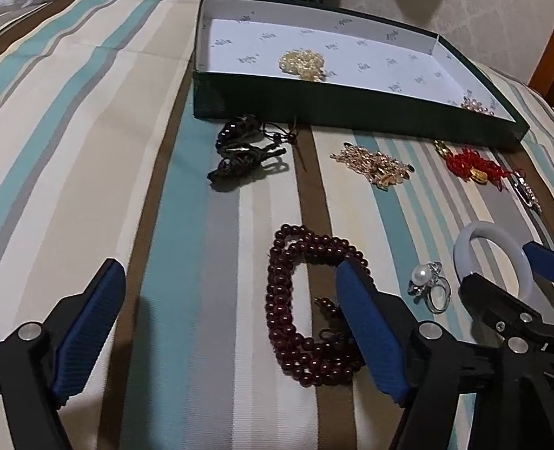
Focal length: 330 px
**Question:** Of the two, point (480, 83) and point (408, 119), which one is farther back?
**Answer:** Point (480, 83)

**Question:** Which is the closer of the two, point (249, 178) or point (99, 292)?
**Answer:** Point (99, 292)

**Question:** From the camera, how far is point (481, 16)? Don't use digits.
**Answer:** Sixty-seven centimetres

**Question:** Hey, which is nearer the camera, point (283, 139) or point (138, 304)?
**Answer:** Point (138, 304)

**Question:** I'd like to know the distance between point (481, 16) and point (283, 139). Don't use digits.
**Answer:** Ninety centimetres

